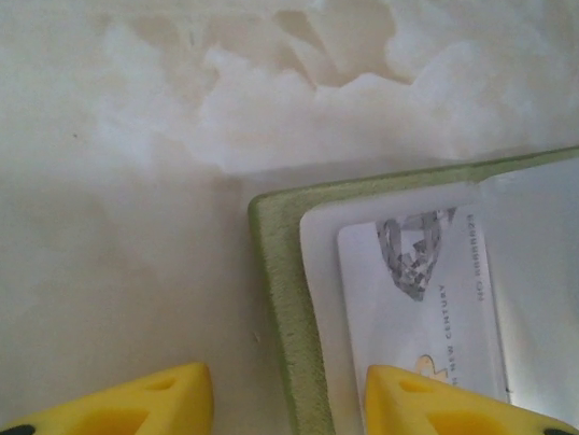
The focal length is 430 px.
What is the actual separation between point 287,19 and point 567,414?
0.505 feet

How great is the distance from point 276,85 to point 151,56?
3.0cm

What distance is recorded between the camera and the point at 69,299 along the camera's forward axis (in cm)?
8.2

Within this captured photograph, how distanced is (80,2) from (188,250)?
0.056 m

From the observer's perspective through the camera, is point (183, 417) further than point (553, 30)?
No

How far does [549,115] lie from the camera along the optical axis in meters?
0.162

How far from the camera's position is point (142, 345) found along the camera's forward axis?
8.7cm

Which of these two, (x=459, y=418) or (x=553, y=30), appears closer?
(x=459, y=418)

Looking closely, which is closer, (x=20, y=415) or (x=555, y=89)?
(x=20, y=415)

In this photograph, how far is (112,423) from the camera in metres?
0.071

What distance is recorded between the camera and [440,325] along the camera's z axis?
0.366 ft

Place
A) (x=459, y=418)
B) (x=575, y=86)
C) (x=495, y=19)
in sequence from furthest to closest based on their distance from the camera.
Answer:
(x=575, y=86) → (x=495, y=19) → (x=459, y=418)

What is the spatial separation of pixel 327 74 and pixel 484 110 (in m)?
0.064

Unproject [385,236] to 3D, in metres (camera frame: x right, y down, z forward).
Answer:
(0.023, 0.005, 0.103)

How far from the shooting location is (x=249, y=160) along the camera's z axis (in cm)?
10.2

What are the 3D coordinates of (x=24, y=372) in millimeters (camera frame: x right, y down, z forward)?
(-50, 29, 77)

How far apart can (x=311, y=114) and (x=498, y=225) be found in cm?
6.7

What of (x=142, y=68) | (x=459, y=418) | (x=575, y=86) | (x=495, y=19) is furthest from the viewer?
(x=575, y=86)

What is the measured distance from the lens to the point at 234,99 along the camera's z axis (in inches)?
3.98

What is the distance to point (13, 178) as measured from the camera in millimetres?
79

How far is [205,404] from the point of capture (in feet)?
0.288

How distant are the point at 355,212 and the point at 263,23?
0.053 metres

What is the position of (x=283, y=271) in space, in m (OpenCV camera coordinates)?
(-0.001, 0.012, 0.096)
